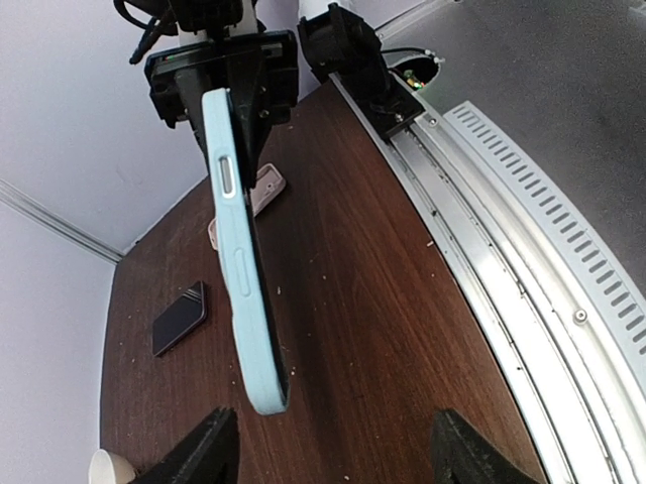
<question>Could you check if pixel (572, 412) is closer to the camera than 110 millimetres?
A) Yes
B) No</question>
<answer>B)</answer>
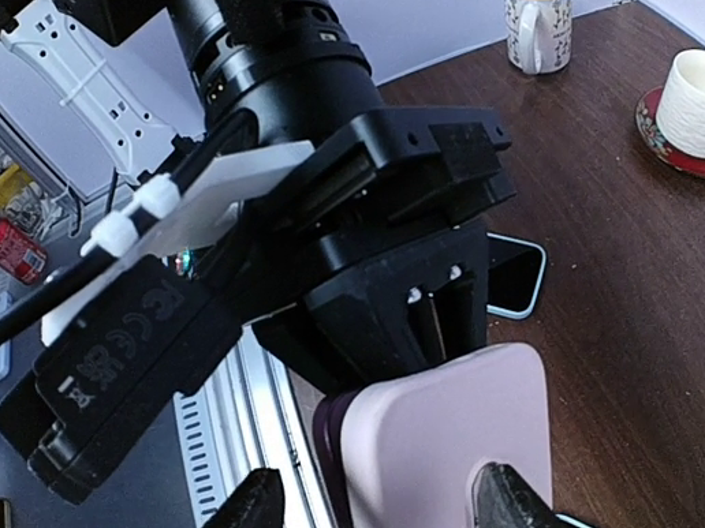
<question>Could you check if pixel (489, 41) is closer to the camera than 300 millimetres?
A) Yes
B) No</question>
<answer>B)</answer>
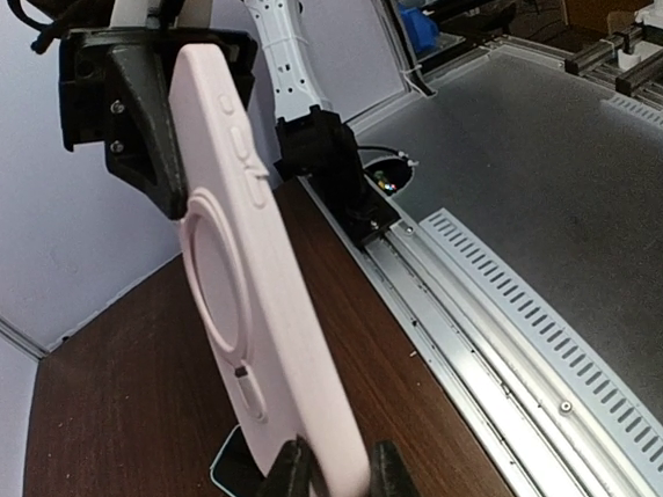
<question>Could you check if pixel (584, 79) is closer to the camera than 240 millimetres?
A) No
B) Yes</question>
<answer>A)</answer>
